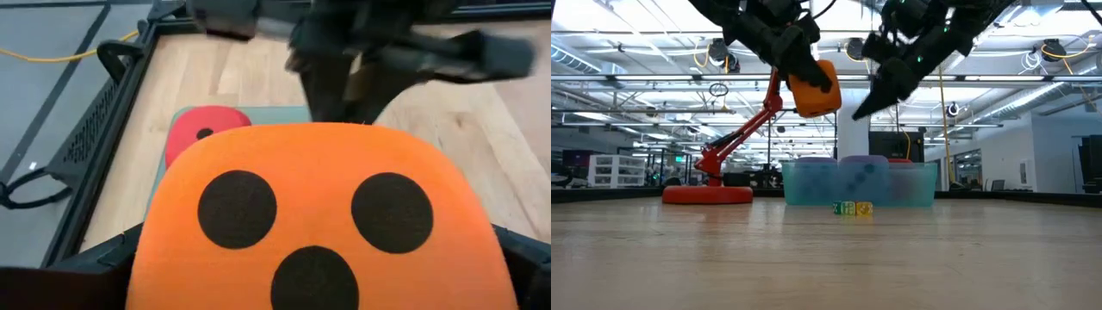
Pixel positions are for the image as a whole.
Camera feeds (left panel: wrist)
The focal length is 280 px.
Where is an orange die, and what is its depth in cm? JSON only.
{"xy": [314, 215], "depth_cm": 6.0}
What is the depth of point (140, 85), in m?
0.427
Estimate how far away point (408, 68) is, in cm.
13.6
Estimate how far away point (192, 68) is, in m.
0.444
